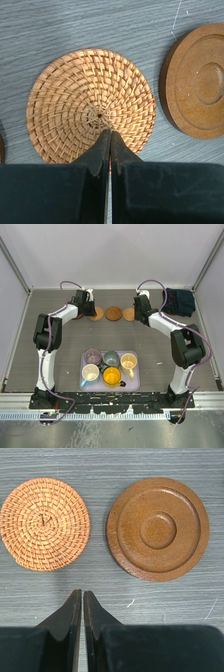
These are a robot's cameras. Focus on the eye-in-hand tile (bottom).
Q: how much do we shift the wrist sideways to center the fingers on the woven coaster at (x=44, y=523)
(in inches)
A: The left/right displacement of the woven coaster at (x=44, y=523) relative to the tool tip is 1.6 inches to the left.
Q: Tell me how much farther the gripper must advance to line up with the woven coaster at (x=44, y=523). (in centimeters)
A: The forward distance from the fingertips along the gripper's axis to the woven coaster at (x=44, y=523) is 9.4 centimeters.
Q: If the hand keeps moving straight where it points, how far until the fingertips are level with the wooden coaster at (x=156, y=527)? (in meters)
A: Measured along the approach axis, the fingertips are short of the wooden coaster at (x=156, y=527) by 0.093 meters.
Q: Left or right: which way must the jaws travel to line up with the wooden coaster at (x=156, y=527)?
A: The wooden coaster at (x=156, y=527) lies to the gripper's right.
